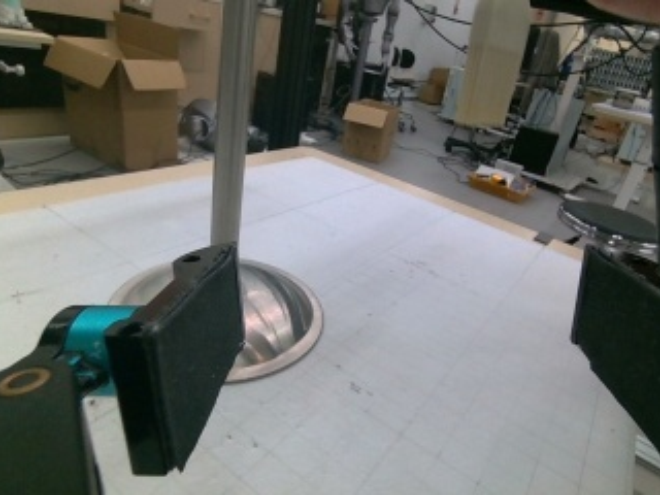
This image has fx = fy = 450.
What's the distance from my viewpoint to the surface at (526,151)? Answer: 3213 mm
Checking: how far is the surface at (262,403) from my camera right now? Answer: 264 mm
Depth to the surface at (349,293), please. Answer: 383 mm
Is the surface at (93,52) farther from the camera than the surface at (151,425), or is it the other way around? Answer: The surface at (93,52)
